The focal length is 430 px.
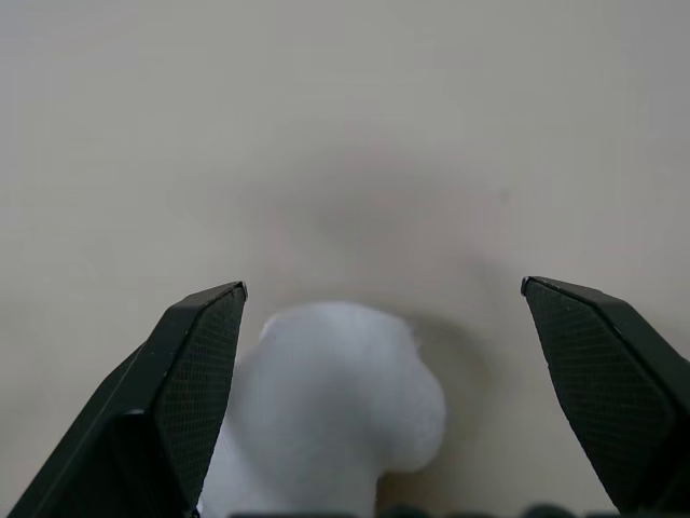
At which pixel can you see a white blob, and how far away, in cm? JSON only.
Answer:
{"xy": [334, 410], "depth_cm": 9.8}

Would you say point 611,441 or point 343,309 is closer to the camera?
point 611,441

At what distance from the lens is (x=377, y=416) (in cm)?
10.9

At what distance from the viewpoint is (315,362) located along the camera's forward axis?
103 millimetres

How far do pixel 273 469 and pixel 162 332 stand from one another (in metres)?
0.041

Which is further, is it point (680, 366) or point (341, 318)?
point (341, 318)

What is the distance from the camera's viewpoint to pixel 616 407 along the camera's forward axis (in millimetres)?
69

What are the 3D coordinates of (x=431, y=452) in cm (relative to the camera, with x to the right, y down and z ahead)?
(2.5, 5.2, 11.4)

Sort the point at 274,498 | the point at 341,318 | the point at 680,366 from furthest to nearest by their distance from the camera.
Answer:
1. the point at 341,318
2. the point at 274,498
3. the point at 680,366

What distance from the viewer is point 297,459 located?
0.091m

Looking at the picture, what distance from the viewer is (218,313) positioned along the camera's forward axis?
0.280ft

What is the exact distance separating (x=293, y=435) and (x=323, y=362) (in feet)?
0.061

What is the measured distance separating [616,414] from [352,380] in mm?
57

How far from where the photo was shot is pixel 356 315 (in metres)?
0.123

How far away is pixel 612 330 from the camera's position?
2.77 inches

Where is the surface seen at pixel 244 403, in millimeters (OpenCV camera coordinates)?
(-21, 33, 97)

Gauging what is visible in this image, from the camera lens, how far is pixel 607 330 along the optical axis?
0.072 m

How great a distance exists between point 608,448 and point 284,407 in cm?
6.3
